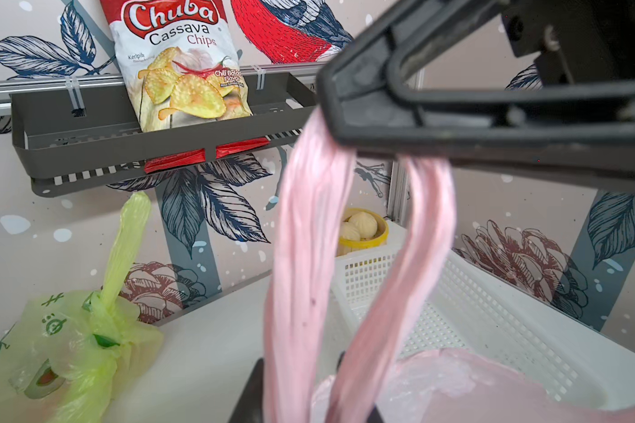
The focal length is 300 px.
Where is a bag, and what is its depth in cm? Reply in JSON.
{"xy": [77, 346], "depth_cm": 33.2}
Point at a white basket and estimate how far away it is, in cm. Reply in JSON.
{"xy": [465, 318], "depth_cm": 55.1}
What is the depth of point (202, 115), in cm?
40.8
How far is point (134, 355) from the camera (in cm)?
39.8
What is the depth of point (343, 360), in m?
0.084
